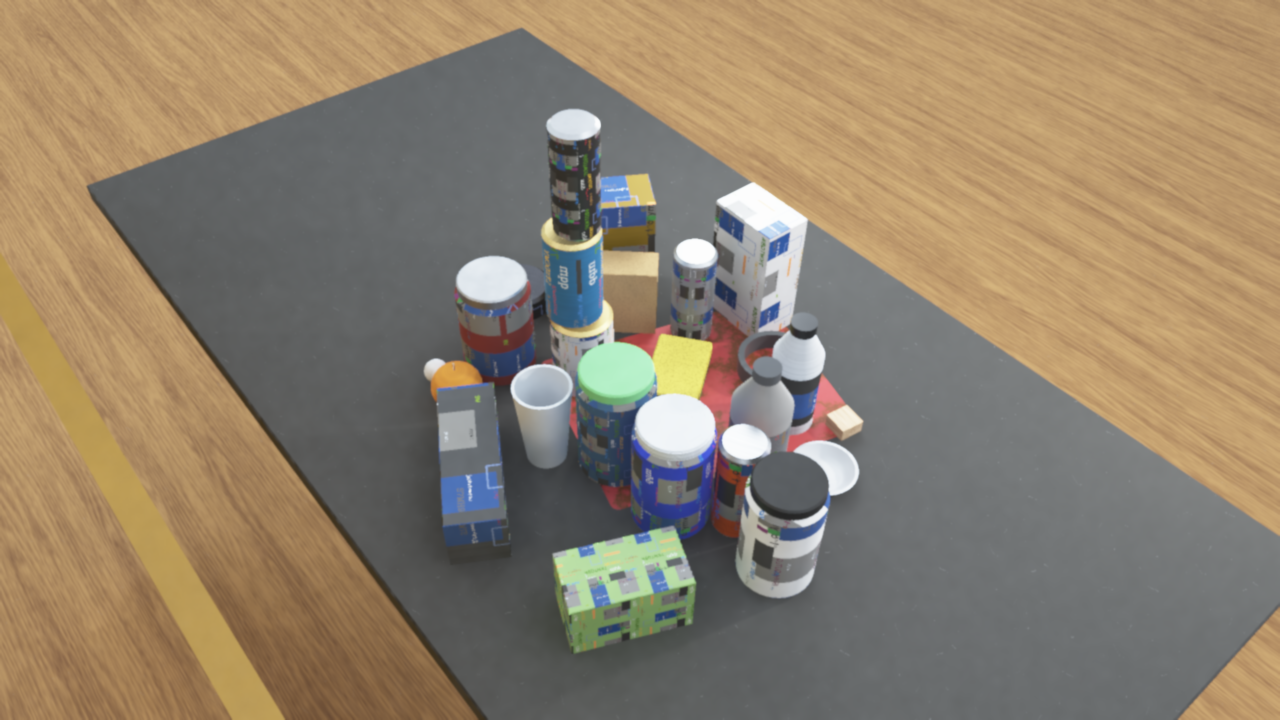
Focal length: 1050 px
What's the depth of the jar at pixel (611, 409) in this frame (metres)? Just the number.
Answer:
1.082
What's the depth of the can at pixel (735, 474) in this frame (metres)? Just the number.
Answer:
1.051
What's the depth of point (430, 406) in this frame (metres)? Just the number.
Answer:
1.261
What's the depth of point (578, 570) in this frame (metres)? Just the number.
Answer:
1.012
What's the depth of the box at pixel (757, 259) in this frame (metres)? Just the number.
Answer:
1.260
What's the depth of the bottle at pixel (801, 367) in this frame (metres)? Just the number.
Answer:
1.157
